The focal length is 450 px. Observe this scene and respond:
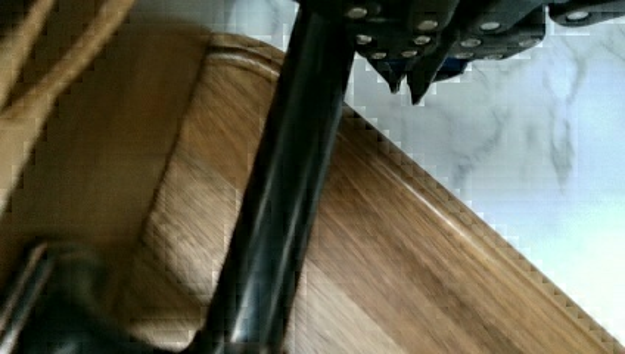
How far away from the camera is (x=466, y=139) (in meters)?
0.229

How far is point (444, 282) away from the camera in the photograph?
19.3 cm

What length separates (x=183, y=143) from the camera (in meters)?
0.197

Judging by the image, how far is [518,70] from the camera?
9.68 inches

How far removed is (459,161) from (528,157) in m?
0.037

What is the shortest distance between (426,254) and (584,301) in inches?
3.16

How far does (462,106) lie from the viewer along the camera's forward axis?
23.5cm

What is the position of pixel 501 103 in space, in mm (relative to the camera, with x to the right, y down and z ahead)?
(95, -36, 238)

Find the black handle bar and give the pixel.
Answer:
[288, 192]

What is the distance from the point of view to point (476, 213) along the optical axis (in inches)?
8.60

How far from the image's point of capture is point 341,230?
19.5 cm

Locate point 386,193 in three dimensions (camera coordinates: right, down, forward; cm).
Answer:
(3.0, 1.0, 20.0)

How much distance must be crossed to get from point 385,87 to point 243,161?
0.082 m

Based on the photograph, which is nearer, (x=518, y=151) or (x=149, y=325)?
(x=149, y=325)

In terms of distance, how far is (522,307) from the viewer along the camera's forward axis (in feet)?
0.639

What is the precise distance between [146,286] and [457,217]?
13.3 centimetres
